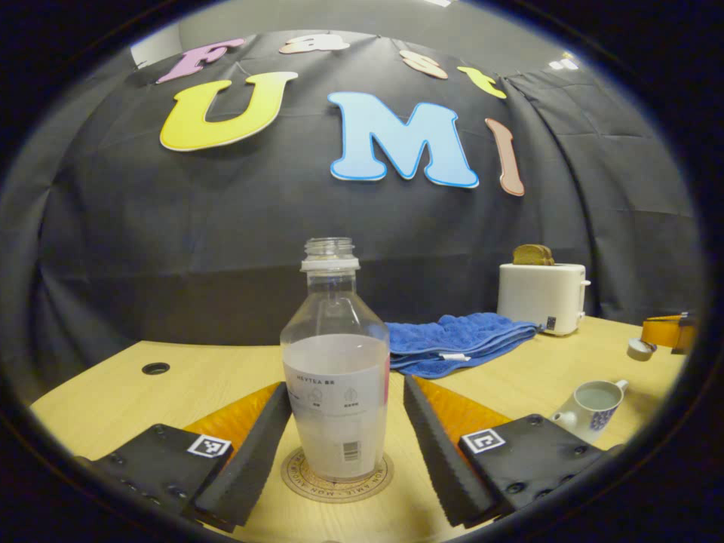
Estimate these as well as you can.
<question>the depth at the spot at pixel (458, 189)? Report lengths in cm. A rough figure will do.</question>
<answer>54</answer>
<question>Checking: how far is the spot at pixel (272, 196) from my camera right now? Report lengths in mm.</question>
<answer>436</answer>
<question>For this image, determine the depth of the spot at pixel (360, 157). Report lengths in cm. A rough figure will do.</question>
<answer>47</answer>
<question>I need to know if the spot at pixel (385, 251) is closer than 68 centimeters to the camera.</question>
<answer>yes</answer>
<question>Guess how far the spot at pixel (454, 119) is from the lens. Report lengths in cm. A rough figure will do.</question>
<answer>53</answer>
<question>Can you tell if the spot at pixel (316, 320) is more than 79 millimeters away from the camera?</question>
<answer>yes</answer>
